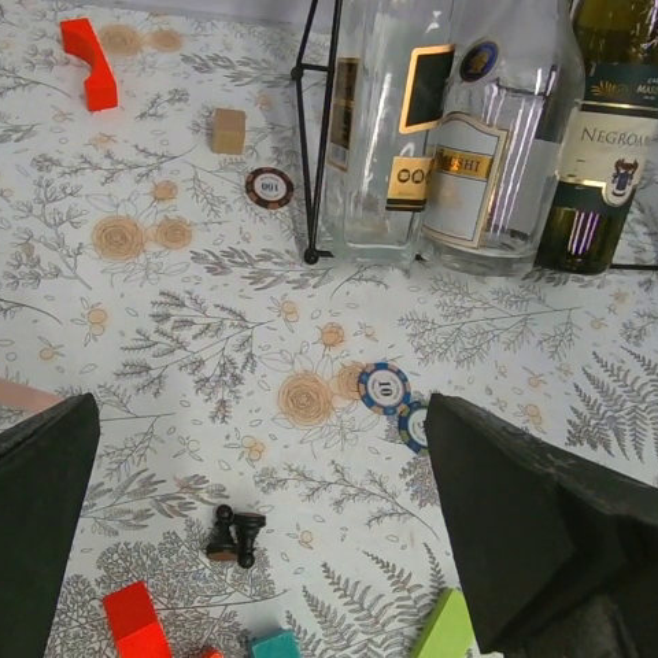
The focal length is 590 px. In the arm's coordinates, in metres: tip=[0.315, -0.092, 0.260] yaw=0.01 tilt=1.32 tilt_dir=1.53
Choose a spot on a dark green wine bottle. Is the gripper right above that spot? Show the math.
Dark green wine bottle: at (628, 30)
Where the gripper would land: (189, 529)
Gap right in the image: about 0.261 m
Gap up in the image: about 0.306 m
Image right, in the arm's axes = (cos(yaw), sin(yaw)) = (cos(0.01), sin(0.01)) = (1.000, 0.010)
Image up, in the arm's axes = (-sin(yaw), cos(yaw)) = (-0.010, 1.000)
Move = gap right * image right + gap up * image up = 0.261 * (1.000, 0.010) + 0.306 * (-0.010, 1.000) = (0.258, 0.309) m
New position = tip + move = (0.315, -0.092) + (0.258, 0.309) = (0.573, 0.217) m
Length of the move = sqrt(0.258^2 + 0.309^2) = 0.403 m
Lined up (within 0.02 m)? 0.403 >= 0.02, so no
